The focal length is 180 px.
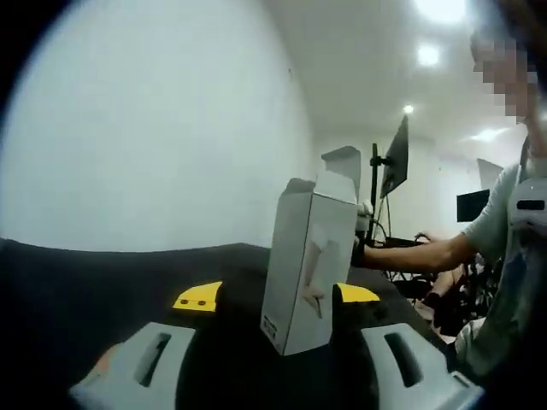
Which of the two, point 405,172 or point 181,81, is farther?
point 405,172

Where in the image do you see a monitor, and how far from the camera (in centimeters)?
(395,157), 83.8 centimeters

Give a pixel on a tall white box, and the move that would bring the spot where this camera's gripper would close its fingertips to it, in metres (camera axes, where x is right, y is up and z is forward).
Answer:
[308,265], offset (0.033, -0.009, 0.046)

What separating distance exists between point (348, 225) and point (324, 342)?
15.6cm

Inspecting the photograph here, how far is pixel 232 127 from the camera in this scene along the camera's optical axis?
77.7cm

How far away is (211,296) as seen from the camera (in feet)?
0.284

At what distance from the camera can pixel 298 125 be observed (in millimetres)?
1800

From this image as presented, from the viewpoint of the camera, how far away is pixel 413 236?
2009mm

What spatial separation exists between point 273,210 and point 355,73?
5.442 ft

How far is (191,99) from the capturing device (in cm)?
50.4

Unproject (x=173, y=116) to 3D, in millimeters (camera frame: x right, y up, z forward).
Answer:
(-329, 280, 453)

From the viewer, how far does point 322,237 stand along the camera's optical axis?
175 mm

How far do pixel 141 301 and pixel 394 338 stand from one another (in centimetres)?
28.4

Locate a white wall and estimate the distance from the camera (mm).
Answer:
[145,127], 367 mm

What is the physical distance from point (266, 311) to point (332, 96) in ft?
7.607

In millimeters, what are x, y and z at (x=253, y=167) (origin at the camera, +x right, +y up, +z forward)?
(-135, 210, 1004)

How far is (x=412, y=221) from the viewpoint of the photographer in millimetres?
2035

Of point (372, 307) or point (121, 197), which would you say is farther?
point (121, 197)

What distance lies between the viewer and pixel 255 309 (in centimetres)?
25.1

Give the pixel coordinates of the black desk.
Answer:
(102, 282)

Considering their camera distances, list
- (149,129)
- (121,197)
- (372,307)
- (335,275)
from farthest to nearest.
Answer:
(149,129)
(121,197)
(335,275)
(372,307)
